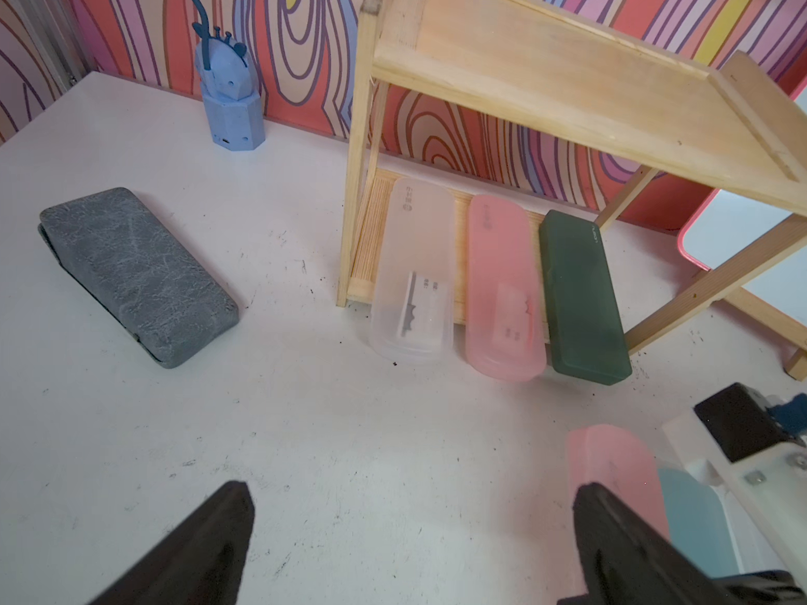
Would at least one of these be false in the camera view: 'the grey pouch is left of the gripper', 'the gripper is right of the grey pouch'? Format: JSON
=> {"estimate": "no"}
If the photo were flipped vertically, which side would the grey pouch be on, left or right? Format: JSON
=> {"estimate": "left"}
